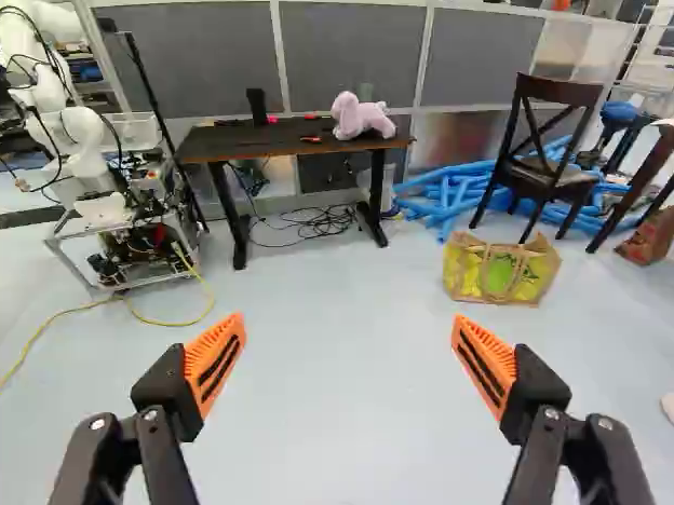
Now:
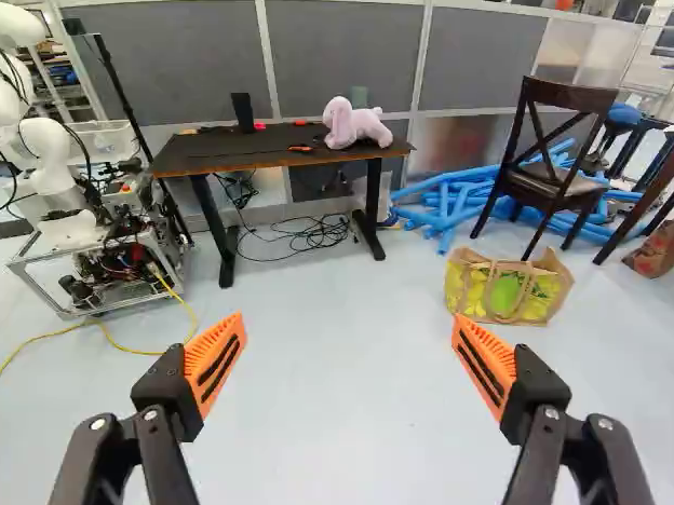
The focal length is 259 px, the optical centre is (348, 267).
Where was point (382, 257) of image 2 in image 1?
[385, 244]
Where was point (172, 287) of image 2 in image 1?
[192, 266]
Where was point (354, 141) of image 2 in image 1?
[360, 133]
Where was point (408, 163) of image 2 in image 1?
[411, 156]
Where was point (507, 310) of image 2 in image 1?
[500, 290]
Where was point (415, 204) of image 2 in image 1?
[417, 196]
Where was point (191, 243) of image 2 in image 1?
[206, 229]
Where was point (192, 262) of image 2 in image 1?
[208, 247]
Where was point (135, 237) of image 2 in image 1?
[161, 218]
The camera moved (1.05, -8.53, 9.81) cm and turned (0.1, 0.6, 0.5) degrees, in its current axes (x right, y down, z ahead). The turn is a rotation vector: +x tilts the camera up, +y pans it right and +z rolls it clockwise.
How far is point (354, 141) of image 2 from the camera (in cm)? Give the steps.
In image 1: (360, 133)
Lens distortion: small
With the camera's turn undone = (360, 133) rotated by (-0.1, -0.6, -0.5) degrees = (356, 134)
Disparity in y = 134 − 141 = -7 px, too small to triangulate
Depth ≈ 117.6 cm
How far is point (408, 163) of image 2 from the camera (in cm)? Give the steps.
In image 1: (411, 156)
Lens distortion: small
With the camera's turn undone = (411, 156) rotated by (-0.1, -0.6, -0.5) degrees = (407, 156)
Disparity in y = 156 − 163 = -7 px, too small to triangulate
Depth ≈ 186.8 cm
